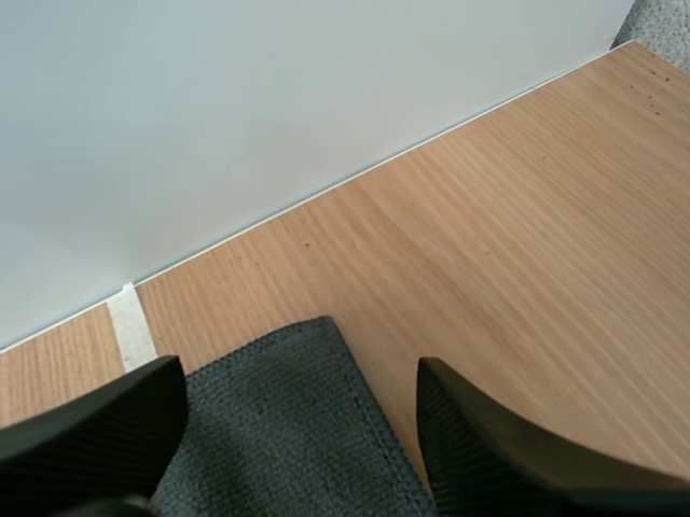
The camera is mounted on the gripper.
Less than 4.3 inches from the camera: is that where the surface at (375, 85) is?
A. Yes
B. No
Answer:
B. No
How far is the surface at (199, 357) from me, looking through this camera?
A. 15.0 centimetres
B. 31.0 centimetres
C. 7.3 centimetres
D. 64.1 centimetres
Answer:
A. 15.0 centimetres
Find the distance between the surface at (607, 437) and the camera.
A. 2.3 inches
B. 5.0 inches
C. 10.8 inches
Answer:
B. 5.0 inches
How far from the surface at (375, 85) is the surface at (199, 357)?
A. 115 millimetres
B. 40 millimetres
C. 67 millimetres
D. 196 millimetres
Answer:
A. 115 millimetres
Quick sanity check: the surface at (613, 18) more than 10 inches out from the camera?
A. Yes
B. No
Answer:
B. No
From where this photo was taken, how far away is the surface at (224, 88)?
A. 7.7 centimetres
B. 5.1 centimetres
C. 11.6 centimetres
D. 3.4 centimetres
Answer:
C. 11.6 centimetres
